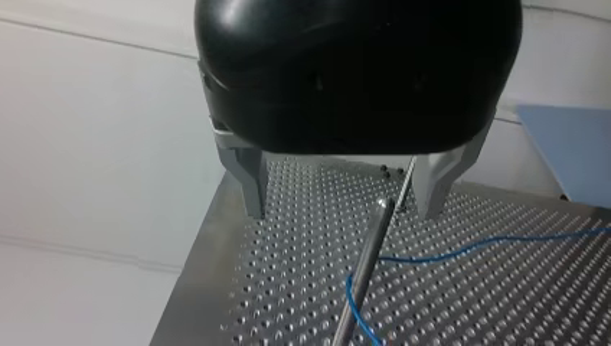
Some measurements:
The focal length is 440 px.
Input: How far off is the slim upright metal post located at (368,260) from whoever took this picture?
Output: Approximately 10.5 in.
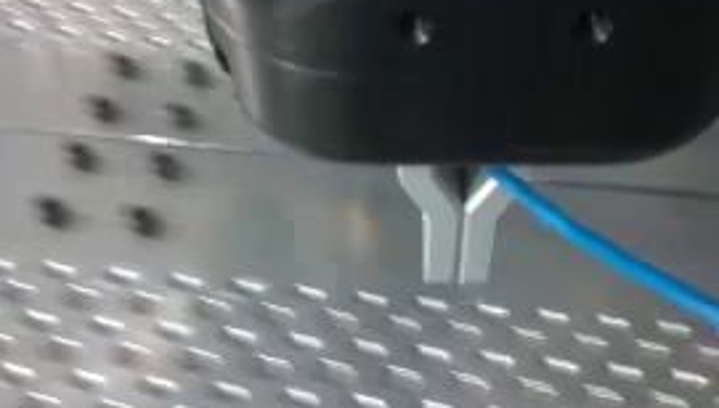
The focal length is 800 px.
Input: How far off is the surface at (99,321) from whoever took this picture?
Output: Approximately 9.9 in.
